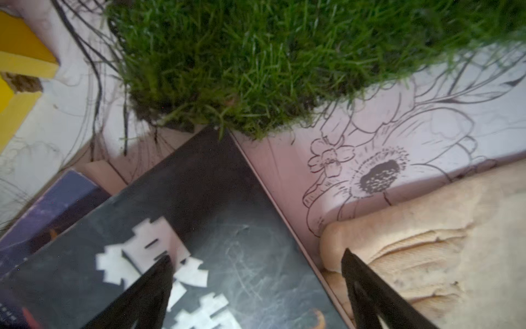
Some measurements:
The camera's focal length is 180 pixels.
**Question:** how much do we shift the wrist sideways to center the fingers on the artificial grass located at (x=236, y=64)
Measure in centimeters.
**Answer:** 1.2 centimeters to the left

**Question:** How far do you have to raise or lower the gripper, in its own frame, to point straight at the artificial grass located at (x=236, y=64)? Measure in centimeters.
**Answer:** 8.7 centimeters up

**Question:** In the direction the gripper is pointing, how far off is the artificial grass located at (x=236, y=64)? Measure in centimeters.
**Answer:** 4.1 centimeters

